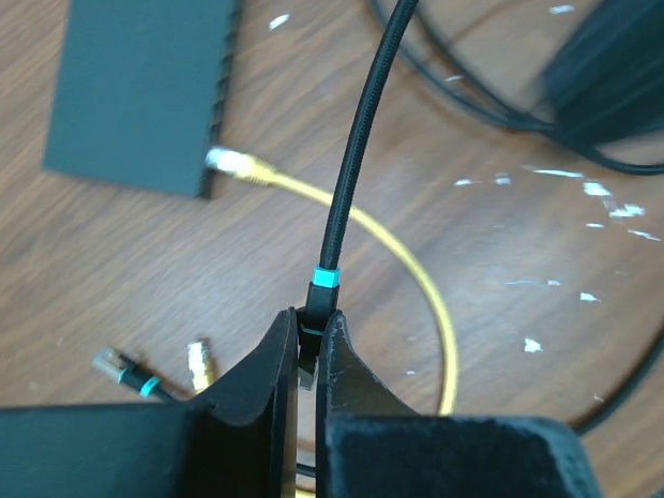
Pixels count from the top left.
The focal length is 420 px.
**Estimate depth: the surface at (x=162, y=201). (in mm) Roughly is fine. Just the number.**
278

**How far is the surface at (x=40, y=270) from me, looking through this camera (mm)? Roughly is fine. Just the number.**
281

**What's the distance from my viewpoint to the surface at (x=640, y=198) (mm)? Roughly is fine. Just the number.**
262

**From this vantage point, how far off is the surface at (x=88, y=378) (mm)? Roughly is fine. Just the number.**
279

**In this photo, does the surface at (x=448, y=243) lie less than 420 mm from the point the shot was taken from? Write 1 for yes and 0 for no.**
1

